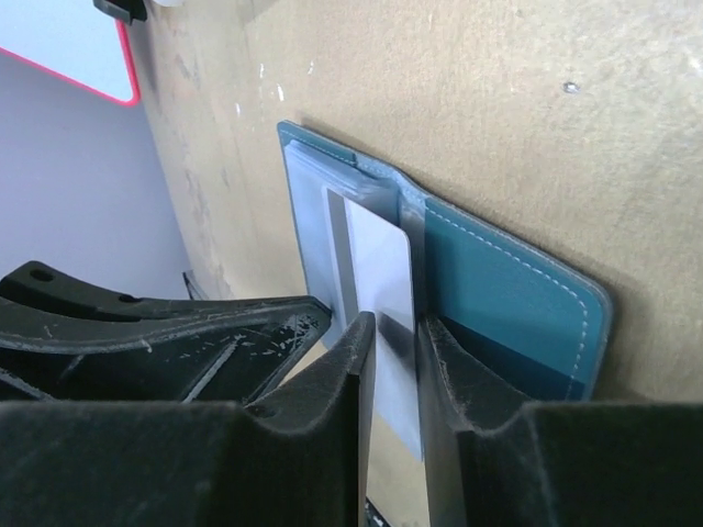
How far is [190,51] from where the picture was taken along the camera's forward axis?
0.337 metres

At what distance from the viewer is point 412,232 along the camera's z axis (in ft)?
0.460

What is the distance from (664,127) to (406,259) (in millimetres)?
69

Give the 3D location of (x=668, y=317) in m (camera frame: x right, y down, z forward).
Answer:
(0.058, 0.010, 0.081)

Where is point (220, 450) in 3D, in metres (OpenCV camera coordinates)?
(-0.009, 0.013, 0.033)

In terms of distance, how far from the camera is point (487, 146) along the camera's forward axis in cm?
11.1

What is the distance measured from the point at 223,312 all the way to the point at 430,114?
0.366 ft

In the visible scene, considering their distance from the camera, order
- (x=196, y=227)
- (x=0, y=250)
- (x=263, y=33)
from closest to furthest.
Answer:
(x=263, y=33)
(x=196, y=227)
(x=0, y=250)

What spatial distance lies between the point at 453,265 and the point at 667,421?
9.6cm

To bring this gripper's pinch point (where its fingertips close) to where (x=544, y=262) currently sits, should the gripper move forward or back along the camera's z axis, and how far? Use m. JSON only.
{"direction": "back", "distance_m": 0.050}

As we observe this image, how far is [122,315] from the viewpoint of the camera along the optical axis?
0.632ft

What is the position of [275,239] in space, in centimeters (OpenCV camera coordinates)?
(-4.4, -1.4, 29.0)

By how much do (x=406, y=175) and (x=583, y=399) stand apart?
3.16 inches

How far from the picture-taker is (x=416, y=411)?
15.3 centimetres

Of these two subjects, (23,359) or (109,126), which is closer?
(23,359)

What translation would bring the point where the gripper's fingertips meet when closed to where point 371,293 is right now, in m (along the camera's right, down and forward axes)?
(-0.007, -0.008, 0.006)

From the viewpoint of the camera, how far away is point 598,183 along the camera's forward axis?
0.285 feet

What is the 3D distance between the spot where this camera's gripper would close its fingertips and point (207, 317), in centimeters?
7.8

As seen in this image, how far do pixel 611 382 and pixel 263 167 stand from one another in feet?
0.706

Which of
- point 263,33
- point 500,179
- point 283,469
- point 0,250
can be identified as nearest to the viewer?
point 283,469

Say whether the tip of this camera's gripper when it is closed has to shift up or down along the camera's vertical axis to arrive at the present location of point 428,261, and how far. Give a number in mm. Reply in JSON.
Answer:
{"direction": "up", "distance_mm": 18}

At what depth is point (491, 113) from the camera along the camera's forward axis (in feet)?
0.350

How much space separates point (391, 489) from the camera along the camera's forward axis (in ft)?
0.788

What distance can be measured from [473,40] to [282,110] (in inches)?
5.08

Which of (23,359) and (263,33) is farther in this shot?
(263,33)

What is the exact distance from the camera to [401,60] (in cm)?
13.1

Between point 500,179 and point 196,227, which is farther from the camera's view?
point 196,227
